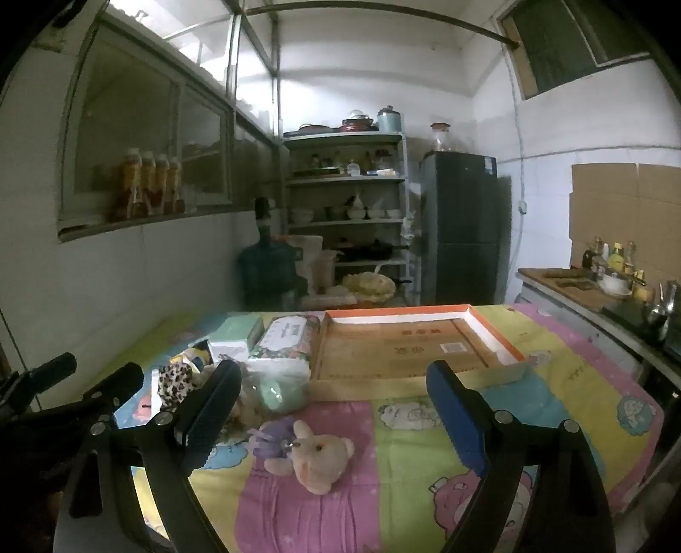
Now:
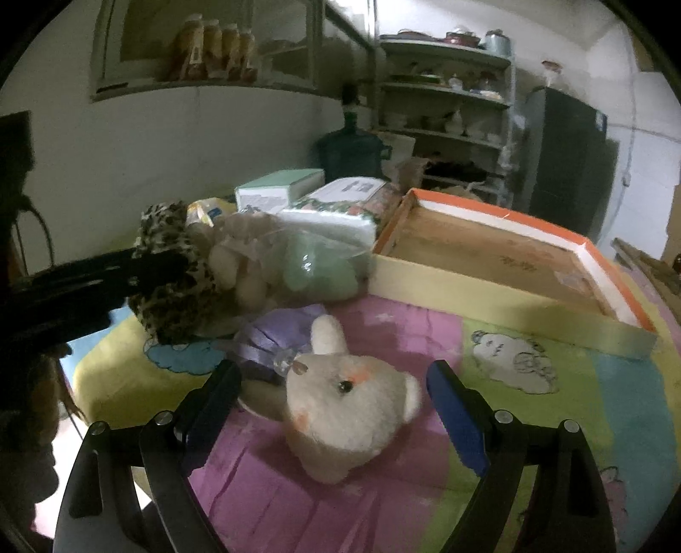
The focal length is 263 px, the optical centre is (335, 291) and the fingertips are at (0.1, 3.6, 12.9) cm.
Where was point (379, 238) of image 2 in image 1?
[312, 368]
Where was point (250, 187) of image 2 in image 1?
[218, 340]
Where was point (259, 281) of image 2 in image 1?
[251, 408]
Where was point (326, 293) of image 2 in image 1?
[290, 407]
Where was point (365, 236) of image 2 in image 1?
[304, 370]
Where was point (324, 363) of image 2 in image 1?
[305, 441]
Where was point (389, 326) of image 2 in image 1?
[329, 416]
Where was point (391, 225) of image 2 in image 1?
[316, 352]
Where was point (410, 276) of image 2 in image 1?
[334, 386]
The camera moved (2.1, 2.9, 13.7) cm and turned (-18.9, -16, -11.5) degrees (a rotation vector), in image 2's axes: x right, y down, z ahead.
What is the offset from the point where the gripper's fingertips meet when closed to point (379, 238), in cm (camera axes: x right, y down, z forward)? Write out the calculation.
Same point in image 1: (312, 368)
Lens distortion: too large to triangulate
Depth by eye ≈ 19.7 cm
Right of the camera = (x - centre x) × depth / focal length = (379 - 335) × 19.7 / 263 = 3.3 cm
Down from the camera = (y - centre y) × depth / focal length = (238 - 291) × 19.7 / 263 = -4.0 cm
From the fingertips = (right, down, depth) - fingertips = (3.3, -4.0, 19.7) - (0.1, 3.6, 12.9) = (3.2, -7.6, 6.8) cm
Would closing now pinch that exact spot? no
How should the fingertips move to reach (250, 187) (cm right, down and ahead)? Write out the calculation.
Same point in image 1: (218, 340)
Lens distortion: too large to triangulate
Depth by eye ≈ 23.4 cm
Right of the camera ≈ -8.2 cm
Down from the camera ≈ -10.1 cm
From the fingertips = (right, down, depth) - fingertips = (-8.2, -10.1, 23.4) - (0.1, 3.6, 12.9) = (-8.3, -13.7, 10.5) cm
Would closing now pinch that exact spot? no
